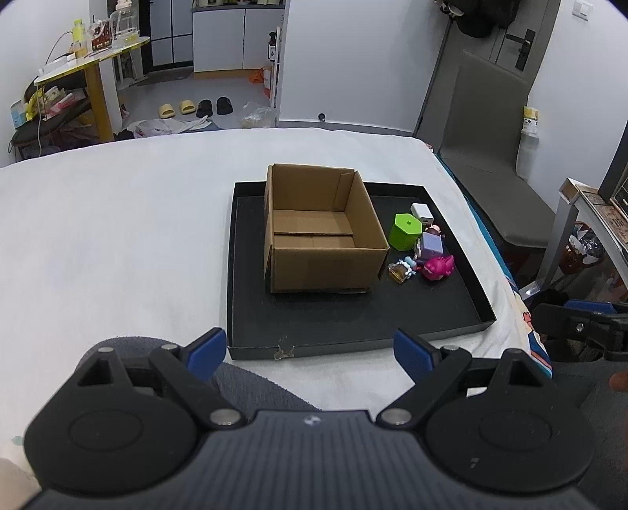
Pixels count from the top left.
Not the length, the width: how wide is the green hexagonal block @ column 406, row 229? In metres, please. ~0.048 m.
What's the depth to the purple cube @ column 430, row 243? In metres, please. ~0.466 m.
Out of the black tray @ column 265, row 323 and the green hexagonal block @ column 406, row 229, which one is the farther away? The green hexagonal block.
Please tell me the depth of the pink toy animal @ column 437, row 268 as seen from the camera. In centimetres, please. ~44.4 cm.
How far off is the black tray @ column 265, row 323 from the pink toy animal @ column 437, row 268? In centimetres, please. ~28.1 cm.
